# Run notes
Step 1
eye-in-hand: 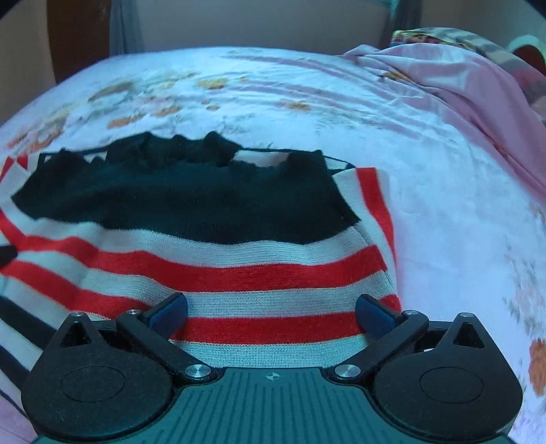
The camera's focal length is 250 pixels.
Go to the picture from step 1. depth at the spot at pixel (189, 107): 348 millimetres.
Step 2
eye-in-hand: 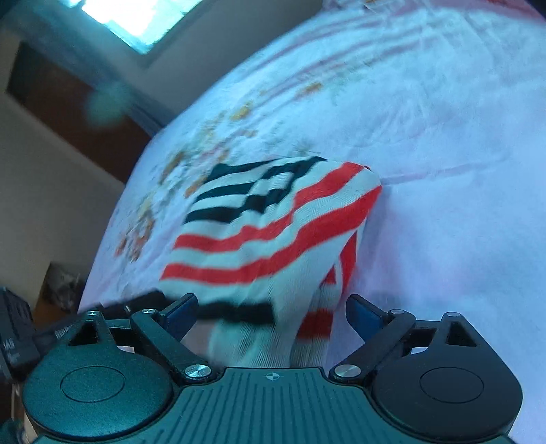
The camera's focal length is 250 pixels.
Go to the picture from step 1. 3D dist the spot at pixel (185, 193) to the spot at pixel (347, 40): 1725 millimetres.
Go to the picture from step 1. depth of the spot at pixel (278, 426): 41 millimetres.
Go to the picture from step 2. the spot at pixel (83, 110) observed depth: 1667 millimetres.
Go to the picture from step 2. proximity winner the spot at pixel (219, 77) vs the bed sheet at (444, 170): The bed sheet at (444, 170).
